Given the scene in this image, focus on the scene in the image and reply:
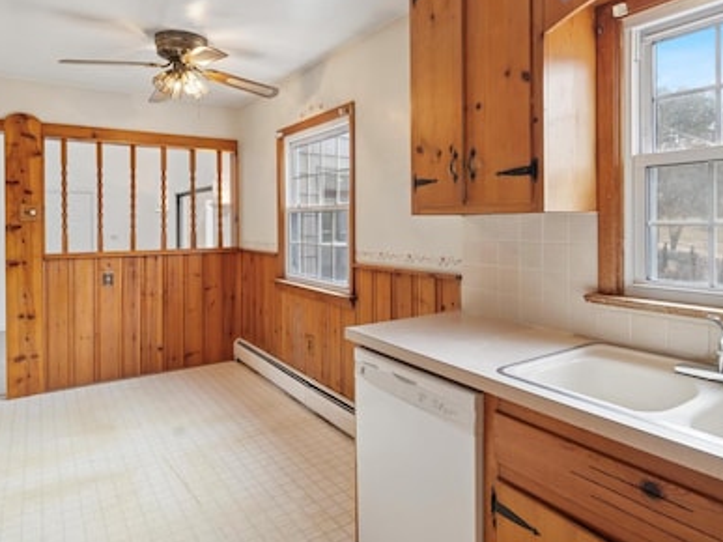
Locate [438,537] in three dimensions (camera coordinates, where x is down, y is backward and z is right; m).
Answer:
(0.84, -1.63, 0.25)

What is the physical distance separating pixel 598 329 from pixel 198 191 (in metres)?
4.07

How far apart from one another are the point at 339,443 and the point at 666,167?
7.64 feet

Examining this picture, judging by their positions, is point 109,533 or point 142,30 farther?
point 142,30

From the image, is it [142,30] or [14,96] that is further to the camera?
[14,96]

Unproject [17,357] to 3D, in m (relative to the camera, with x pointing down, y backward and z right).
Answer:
(0.64, -3.78, -2.64)

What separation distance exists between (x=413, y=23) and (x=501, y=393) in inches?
60.0

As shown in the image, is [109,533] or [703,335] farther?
[109,533]

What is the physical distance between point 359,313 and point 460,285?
2.93 feet

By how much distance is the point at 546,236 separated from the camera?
6.31 feet

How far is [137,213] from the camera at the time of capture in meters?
4.35

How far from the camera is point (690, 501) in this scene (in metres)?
1.02

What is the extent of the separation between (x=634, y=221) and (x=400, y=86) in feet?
4.72

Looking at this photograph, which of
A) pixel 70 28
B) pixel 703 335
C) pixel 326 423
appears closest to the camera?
pixel 703 335

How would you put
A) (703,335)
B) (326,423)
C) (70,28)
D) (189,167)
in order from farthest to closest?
(189,167) > (326,423) > (70,28) > (703,335)

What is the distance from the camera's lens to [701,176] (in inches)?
60.7

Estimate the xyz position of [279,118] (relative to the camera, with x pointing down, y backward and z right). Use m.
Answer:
(-1.29, -3.89, -0.69)

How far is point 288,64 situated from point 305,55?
10.0 inches

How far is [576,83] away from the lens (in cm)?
161

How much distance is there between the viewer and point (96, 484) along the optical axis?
2.64 metres

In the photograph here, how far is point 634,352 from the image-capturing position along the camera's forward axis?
1.63 m

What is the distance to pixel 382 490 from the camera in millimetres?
1849

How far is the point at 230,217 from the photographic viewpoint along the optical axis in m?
4.75
